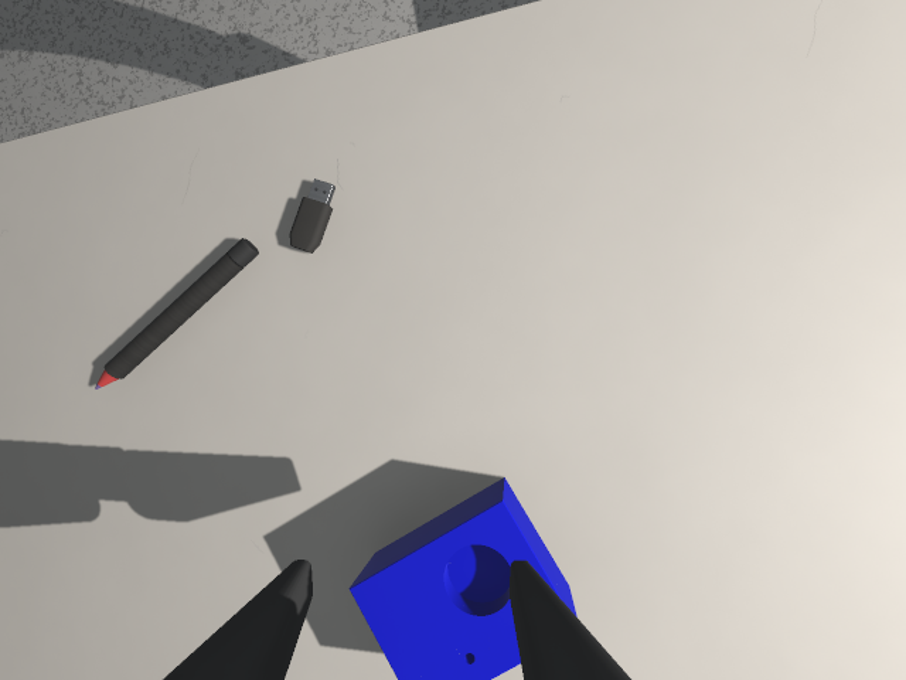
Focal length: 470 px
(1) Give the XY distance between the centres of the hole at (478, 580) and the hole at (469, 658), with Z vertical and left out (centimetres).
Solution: about 3.4 cm
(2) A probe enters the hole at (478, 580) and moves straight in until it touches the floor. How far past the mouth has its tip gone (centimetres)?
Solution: about 1.2 cm
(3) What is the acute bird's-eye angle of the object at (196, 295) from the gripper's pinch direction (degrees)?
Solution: about 41°
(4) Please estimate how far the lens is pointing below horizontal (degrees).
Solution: about 82°
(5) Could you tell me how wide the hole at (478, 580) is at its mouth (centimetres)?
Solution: about 3.1 cm
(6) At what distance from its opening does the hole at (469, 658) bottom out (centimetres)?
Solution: about 0.5 cm
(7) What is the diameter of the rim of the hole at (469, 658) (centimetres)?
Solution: about 0.5 cm
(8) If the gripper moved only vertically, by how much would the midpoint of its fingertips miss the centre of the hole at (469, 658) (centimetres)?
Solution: about 5.6 cm
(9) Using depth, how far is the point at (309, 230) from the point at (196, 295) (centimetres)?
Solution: about 7.5 cm
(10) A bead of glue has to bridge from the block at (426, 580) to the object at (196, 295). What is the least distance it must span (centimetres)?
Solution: about 17.2 cm
